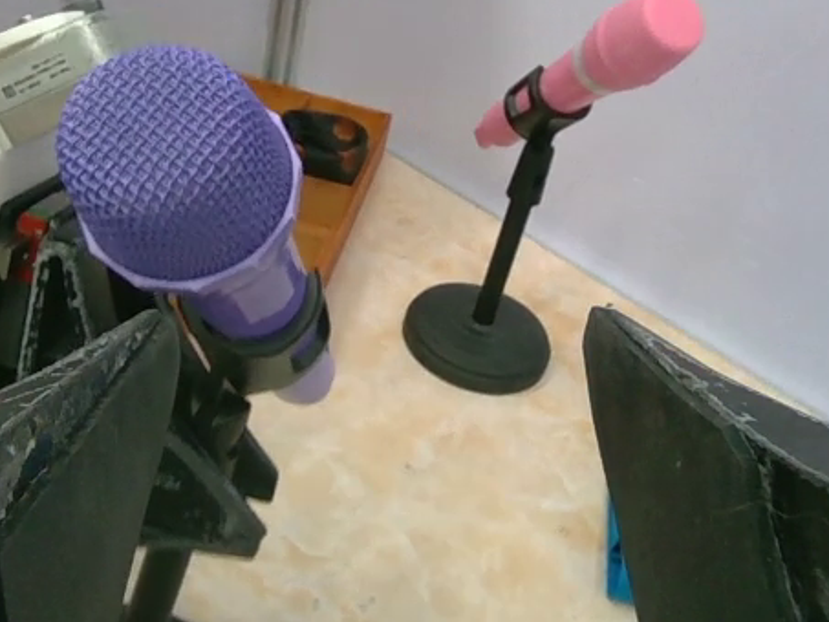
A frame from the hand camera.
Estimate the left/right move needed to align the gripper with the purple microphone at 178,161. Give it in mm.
My estimate is 39mm to the left.

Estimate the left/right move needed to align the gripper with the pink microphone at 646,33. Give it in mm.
My estimate is 126mm to the right.

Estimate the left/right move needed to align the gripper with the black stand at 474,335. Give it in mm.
My estimate is 57mm to the right.

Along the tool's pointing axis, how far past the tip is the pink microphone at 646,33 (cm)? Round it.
About 24cm along the axis.

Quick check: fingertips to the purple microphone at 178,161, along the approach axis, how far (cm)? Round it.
The purple microphone at 178,161 is 3cm ahead.

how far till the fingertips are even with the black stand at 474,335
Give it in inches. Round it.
9in.

